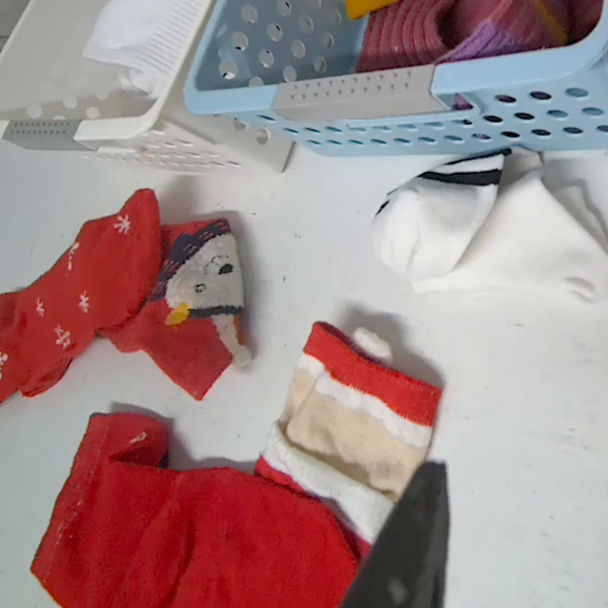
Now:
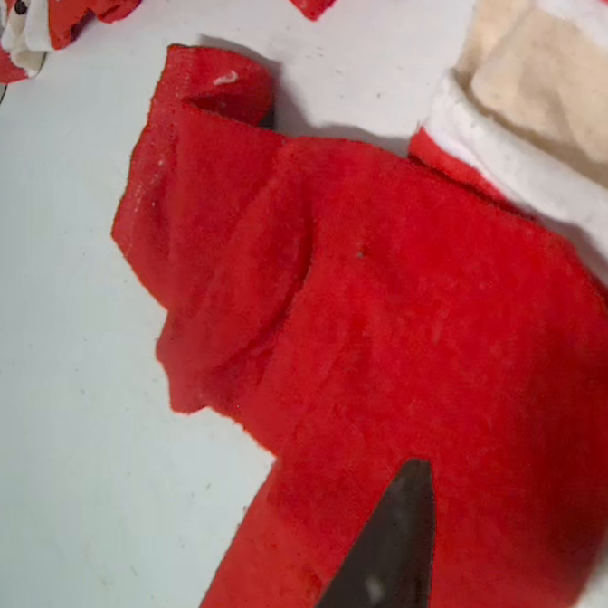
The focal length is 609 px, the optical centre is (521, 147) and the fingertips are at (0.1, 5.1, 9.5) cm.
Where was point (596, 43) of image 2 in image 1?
[343, 404]
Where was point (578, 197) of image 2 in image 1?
[335, 483]
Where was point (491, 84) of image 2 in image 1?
[296, 429]
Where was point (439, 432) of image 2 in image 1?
out of view
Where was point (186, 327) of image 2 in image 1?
out of view
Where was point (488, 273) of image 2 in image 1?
[292, 534]
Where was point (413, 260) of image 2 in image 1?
[254, 535]
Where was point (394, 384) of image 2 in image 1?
out of view
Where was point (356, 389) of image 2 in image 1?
out of view
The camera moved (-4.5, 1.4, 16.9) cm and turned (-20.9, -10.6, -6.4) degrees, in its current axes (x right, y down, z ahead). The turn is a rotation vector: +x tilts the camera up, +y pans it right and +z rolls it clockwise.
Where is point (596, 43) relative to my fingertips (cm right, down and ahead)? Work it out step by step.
Match in image 1: (343, 404)
Lens distortion: small
Without the rotation = (343, 404) rotated by (20.9, 10.6, 6.4) degrees = (457, 151)
Shift in x = 457 - 596 = -139 px
Pixels from centre = 457 - 521 = -64 px
Depth = (focal length · move right - pixels from centre · move ahead) / shift = (609 · (-4.5) - (-64) · 16.9) / (-139) = (-2740.5 - (-1081.6)) / (-139) = -1658.9 / (-139) = 11.9 cm
Right of the camera = (x - centre x) · depth / focal length = (596 - 521) · 11.9 / 609 = 1.5 cm
Down from the camera = (y - centre y) · depth / focal length = (43 - 147) · 11.9 / 609 = -2.0 cm
Offset = (right, down, depth) - fingertips = (1.5, -2.0, 11.9) - (0.1, 5.1, 9.5) = (1.4, -7.1, 2.4) cm
If I closed now, would that point be between the fingertips? no
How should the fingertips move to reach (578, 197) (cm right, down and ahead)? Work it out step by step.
Match in image 1: (335, 483)
Lens distortion: small
Without the rotation = (335, 483) rotated by (20.9, 10.6, 6.4) degrees = (448, 212)
Shift in x = 448 - 578 = -130 px
Pixels from centre = 448 - 521 = -73 px
Depth = (focal length · move right - pixels from centre · move ahead) / shift = (609 · (-4.5) - (-73) · 16.9) / (-130) = (-2740.5 - (-1233.7)) / (-130) = -1506.8 / (-130) = 11.6 cm
Right of the camera = (x - centre x) · depth / focal length = (578 - 521) · 11.6 / 609 = 1.1 cm
Down from the camera = (y - centre y) · depth / focal length = (197 - 147) · 11.6 / 609 = 1.0 cm
Offset = (right, down, depth) - fingertips = (1.1, 1.0, 11.6) - (0.1, 5.1, 9.5) = (1.0, -4.1, 2.1) cm
If I closed now, would that point be between the fingertips? no
